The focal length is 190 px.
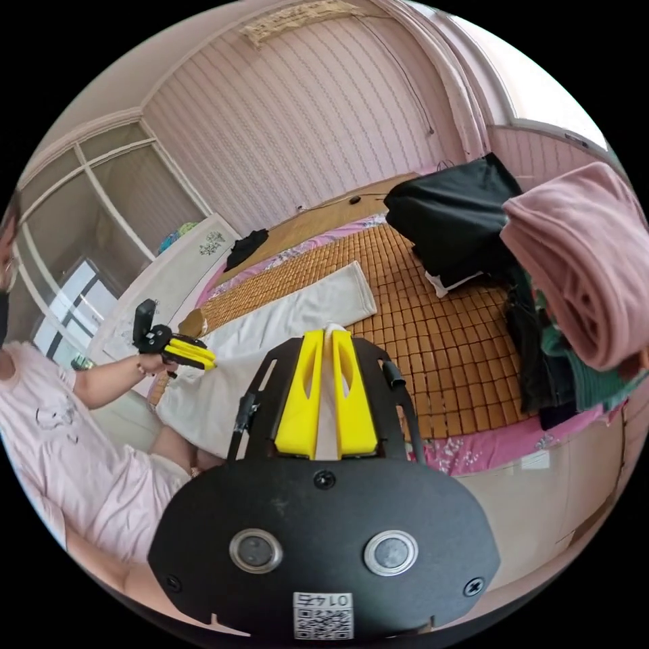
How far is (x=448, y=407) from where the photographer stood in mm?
284

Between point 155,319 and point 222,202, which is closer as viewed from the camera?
point 155,319

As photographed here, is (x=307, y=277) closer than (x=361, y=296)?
No

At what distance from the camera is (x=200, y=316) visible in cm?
110.9

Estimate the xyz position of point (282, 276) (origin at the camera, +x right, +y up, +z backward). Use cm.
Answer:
(-21.6, 28.6, -94.3)

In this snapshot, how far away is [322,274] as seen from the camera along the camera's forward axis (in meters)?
0.765

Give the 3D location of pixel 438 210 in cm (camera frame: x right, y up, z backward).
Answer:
(25.1, 26.6, -32.4)

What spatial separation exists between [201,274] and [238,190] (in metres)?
1.071

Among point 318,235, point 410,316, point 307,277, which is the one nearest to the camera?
point 410,316

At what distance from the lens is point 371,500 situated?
0.038 m

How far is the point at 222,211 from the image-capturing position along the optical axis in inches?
73.96

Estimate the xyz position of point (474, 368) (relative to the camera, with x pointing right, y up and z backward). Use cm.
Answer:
(29.1, -7.0, -29.5)

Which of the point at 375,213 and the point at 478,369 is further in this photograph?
the point at 375,213

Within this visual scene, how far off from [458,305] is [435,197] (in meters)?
0.262

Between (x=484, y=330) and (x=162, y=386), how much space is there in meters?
1.515

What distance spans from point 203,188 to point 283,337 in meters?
2.415

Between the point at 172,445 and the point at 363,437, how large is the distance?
82.0cm

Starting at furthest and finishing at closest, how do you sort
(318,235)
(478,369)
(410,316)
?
(318,235)
(410,316)
(478,369)

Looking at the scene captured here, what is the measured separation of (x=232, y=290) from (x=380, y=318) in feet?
3.572

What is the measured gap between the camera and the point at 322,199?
1.743 meters

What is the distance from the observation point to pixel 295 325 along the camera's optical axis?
0.621 meters

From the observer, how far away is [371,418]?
2.63 inches

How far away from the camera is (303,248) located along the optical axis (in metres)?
1.064
